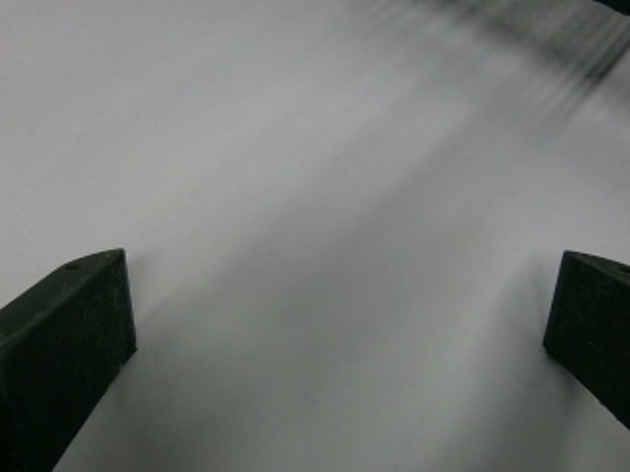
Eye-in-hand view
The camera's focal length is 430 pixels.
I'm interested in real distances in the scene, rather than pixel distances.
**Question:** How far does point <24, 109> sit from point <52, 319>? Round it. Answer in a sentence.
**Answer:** From point <52, 319> to point <24, 109> it is 14 centimetres.

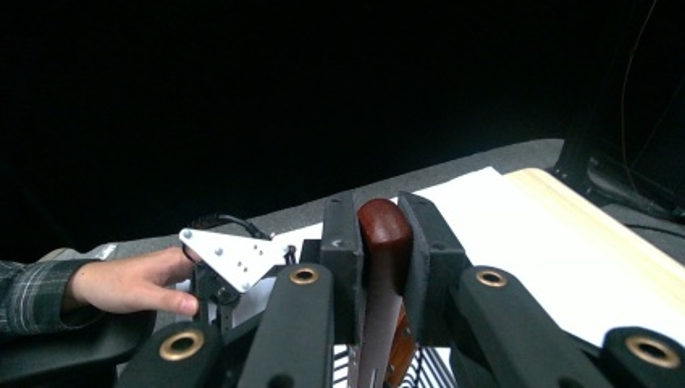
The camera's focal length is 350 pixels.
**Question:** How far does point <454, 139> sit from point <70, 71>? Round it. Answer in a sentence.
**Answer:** From point <70, 71> to point <454, 139> it is 120 centimetres.

